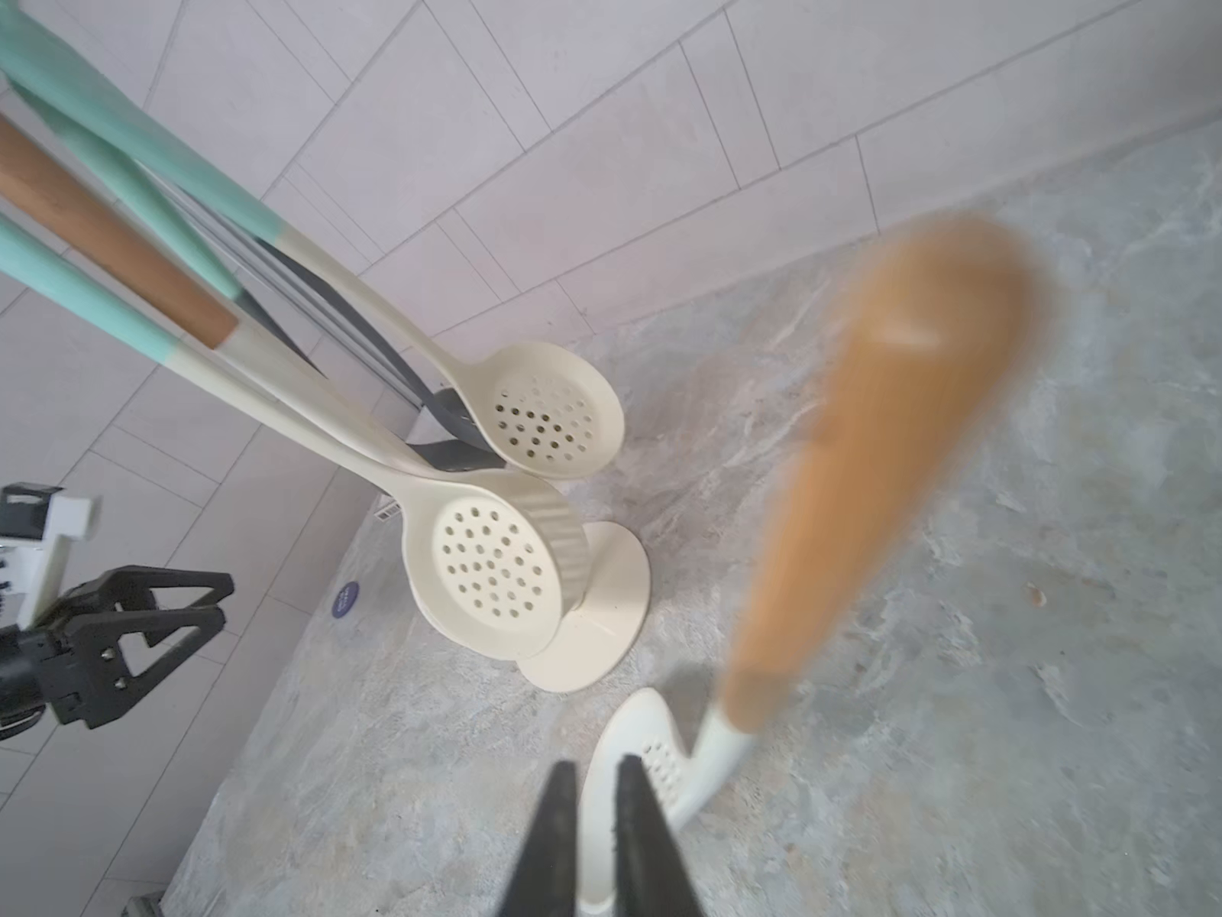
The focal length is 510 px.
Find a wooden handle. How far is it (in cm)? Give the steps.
Position in the image: (79, 218)
Edges: (26, 211), (63, 167)
Size in the image = sqrt((63 - 26)^2 + (211 - 167)^2) = 57 px
Real size: about 2.0 cm
Depth = focal length * real size / size in the image = 510 * 2.0 / 57 = 17.9 cm
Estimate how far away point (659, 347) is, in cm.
54.8
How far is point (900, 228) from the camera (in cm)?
43.2
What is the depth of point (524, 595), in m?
0.304
